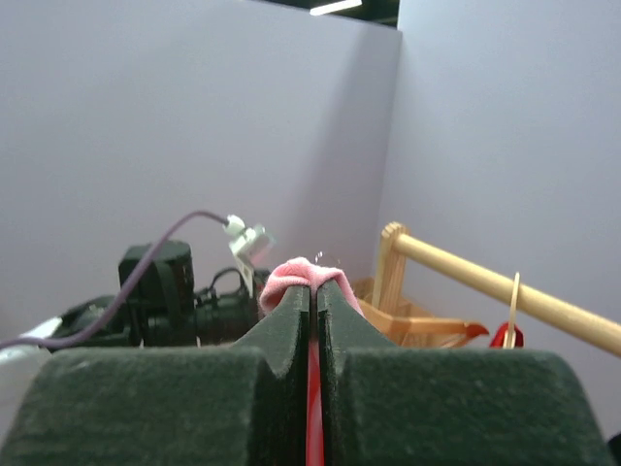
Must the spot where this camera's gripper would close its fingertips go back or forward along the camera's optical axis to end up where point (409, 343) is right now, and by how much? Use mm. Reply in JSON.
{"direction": "forward", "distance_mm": 436}

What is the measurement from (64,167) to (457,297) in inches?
32.36

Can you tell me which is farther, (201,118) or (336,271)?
(201,118)

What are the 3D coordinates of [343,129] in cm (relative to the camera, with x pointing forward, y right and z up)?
(90.1, 6.4, 25.6)

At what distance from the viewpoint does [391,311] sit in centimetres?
59.6

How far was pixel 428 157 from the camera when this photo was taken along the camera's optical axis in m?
0.876

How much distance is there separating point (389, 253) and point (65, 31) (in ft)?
1.925

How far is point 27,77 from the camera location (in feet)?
1.845

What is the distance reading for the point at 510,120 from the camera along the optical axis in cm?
70.3

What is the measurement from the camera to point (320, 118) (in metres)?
0.856

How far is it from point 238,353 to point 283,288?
9.2 cm

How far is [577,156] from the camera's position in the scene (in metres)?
0.621

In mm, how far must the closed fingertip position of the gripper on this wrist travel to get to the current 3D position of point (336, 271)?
15

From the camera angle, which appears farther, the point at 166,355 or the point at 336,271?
the point at 336,271

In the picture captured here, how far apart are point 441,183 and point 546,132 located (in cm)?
24.4

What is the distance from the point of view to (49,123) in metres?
0.596

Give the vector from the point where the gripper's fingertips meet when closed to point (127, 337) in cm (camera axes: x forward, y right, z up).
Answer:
(22.3, -18.5, -8.2)

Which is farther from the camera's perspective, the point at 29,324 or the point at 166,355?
the point at 29,324

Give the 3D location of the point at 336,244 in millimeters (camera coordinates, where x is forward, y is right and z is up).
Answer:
(1014, 51, -16)

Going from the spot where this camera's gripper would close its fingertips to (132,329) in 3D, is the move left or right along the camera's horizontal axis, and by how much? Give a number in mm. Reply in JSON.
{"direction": "left", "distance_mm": 184}

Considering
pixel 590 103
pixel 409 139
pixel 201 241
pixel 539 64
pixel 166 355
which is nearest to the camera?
pixel 166 355

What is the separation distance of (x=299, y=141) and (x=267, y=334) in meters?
0.797

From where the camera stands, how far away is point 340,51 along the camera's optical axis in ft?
2.707

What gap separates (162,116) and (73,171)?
0.176m

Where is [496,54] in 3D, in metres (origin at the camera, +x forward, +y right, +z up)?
(0.703, 0.335, 0.342)

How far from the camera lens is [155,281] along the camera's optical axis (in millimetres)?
369

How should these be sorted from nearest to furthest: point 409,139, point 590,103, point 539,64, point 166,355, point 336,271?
point 166,355
point 336,271
point 590,103
point 539,64
point 409,139
